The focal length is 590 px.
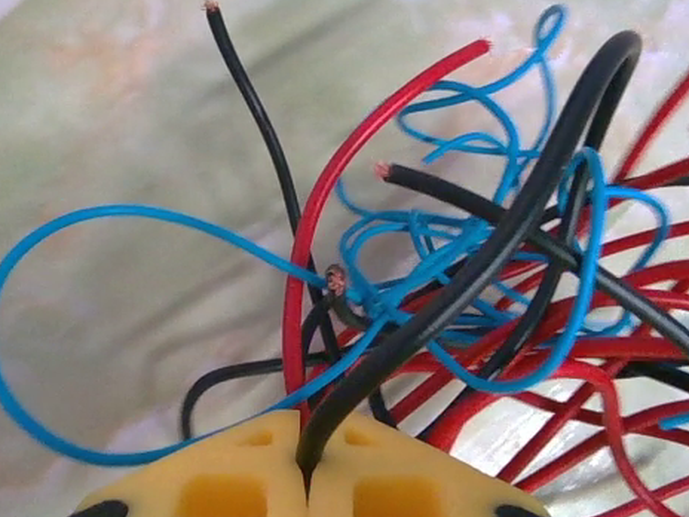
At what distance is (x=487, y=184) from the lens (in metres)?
0.18

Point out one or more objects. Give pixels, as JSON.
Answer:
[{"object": "black strand", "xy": [524, 207]}]

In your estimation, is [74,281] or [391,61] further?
[391,61]

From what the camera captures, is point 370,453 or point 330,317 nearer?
point 370,453

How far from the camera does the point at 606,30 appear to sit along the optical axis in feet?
0.66

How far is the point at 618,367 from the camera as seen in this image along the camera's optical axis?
0.14m

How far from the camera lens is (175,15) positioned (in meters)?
0.17

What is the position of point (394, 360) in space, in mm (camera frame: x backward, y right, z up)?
(-64, 5, -11)

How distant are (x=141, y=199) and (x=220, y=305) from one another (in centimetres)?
3.6

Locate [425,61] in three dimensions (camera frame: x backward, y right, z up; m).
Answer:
(-0.182, 0.025, 0.062)

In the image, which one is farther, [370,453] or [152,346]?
[152,346]

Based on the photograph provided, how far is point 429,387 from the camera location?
0.15 meters

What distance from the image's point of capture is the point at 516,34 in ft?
0.63

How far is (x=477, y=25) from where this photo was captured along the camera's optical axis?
188 mm

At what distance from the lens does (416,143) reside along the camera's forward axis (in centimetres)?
17.8

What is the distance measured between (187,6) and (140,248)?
0.07 m

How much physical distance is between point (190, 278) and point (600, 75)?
0.376 ft

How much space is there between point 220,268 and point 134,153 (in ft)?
0.13
